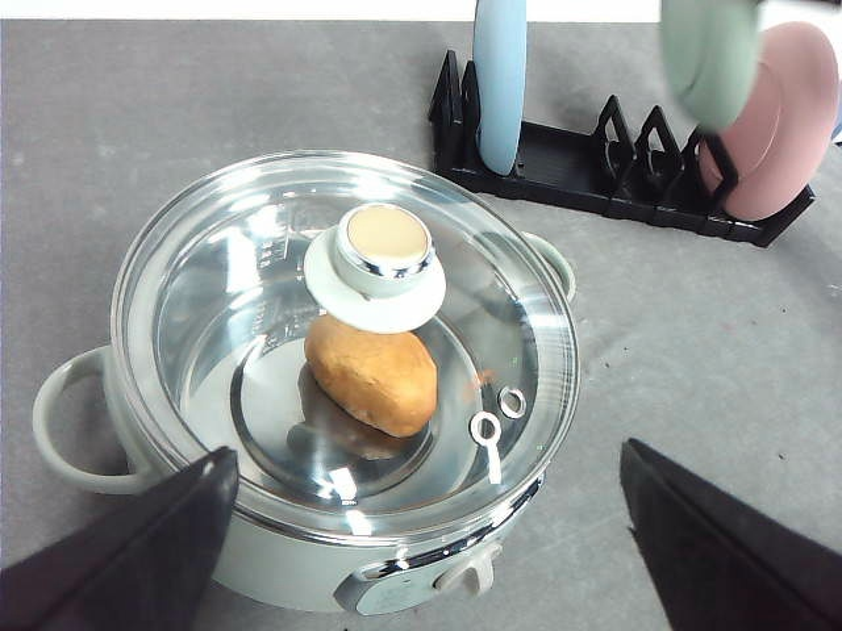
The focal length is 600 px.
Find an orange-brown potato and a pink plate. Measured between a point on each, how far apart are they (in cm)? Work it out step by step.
Orange-brown potato: at (371, 375), depth ≈ 34.7 cm
Pink plate: at (776, 118), depth ≈ 57.2 cm
Gap across the image ≈ 42.4 cm
Depth gap = 57.2 - 34.7 = 22.5 cm
Total distance = √(gap across the image² + depth gap²) = √(42.4² + 22.5²) = 48.0 cm
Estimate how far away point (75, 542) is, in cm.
8.6
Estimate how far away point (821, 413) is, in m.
0.568
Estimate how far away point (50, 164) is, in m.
0.503
